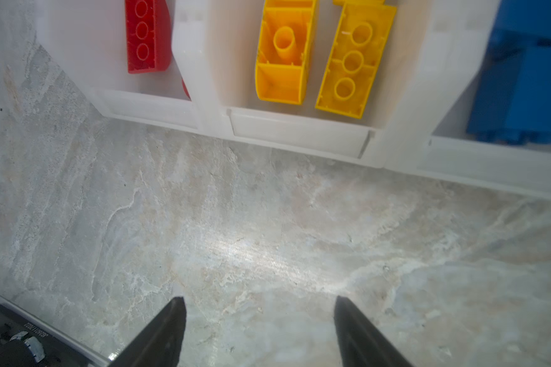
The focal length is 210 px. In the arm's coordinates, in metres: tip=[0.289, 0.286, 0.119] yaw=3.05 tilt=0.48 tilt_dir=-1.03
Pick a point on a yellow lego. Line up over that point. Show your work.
Yellow lego: at (366, 17)
Going straight down, the gripper lands at: (291, 237)
Error right in the picture ≈ 0.052 m
Error up in the picture ≈ 0.149 m
Picture right, in the arm's axes = (cos(yaw), sin(yaw)) = (cos(3.05), sin(3.05)) = (-0.996, 0.091)
Picture up, in the arm's axes = (-sin(yaw), cos(yaw)) = (-0.091, -0.996)
Move = error right · picture right + error up · picture up = 0.052 · (-0.996, 0.091) + 0.149 · (-0.091, -0.996) = (-0.065, -0.144) m
New position = tip + move = (0.289, 0.286) + (-0.065, -0.144) = (0.224, 0.142) m
Distance to move = √((-0.065)² + (-0.144)²) = 0.158 m
Lined up already (within 0.02 m)? 0.158 ≥ 0.02, so no
